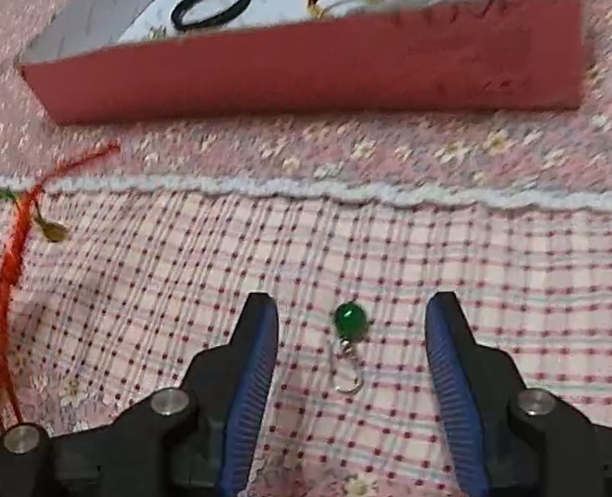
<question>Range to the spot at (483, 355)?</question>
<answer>Roughly 94 mm from the viewpoint.</answer>
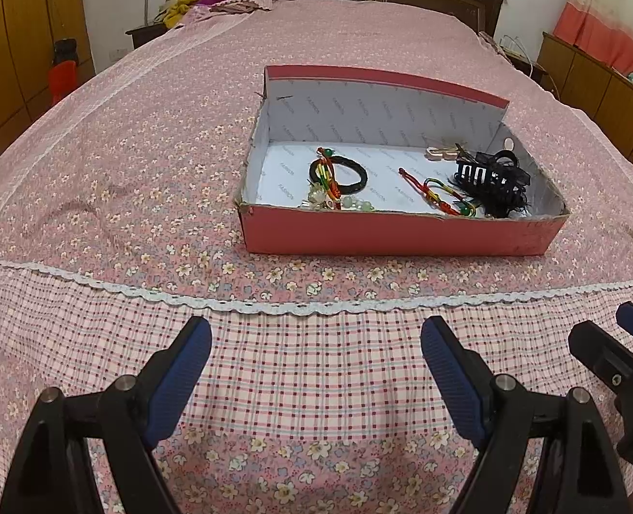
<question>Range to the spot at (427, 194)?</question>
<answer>Roughly 252 mm from the viewpoint.</answer>
